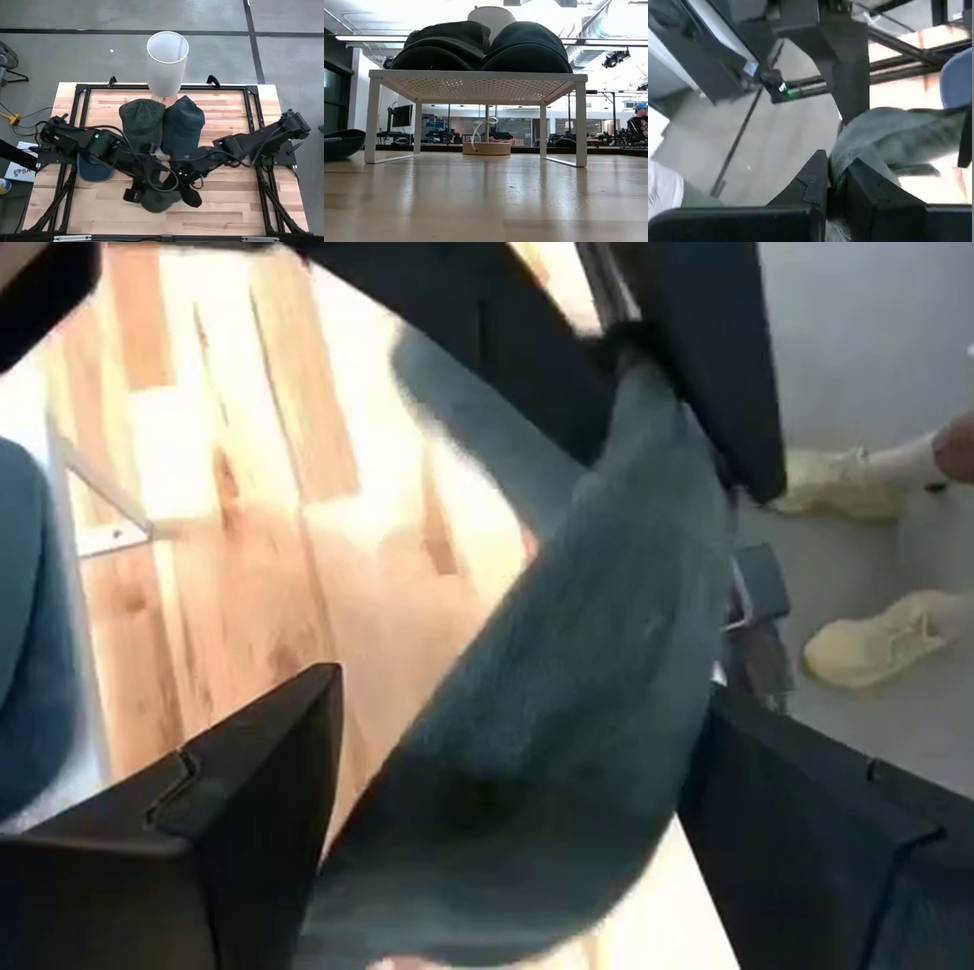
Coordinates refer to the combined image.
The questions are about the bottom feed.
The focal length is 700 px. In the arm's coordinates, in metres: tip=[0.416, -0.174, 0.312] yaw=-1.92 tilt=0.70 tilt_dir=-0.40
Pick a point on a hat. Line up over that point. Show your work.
Hat: at (583, 670)
Where the gripper would land: (503, 711)
Error right in the image ≈ 0.005 m
Error up in the image ≈ -0.001 m
Image right, in the arm's axes = (cos(yaw), sin(yaw)) = (cos(-1.92), sin(-1.92)) = (-0.342, -0.940)
Image up, in the arm's axes = (-sin(yaw), cos(yaw)) = (0.940, -0.342)
Move = error right × image right + error up × image up = 0.005 × (-0.342, -0.940) + (-0.001) × (0.940, -0.342) = (-0.003, -0.004) m
New position = tip + move = (0.416, -0.174) + (-0.003, -0.004) = (0.413, -0.178) m
Distance to move = √((-0.003)² + (-0.004)²) = 0.005 m
Already lined up (within 0.02 m)? 0.005 < 0.02, so yes
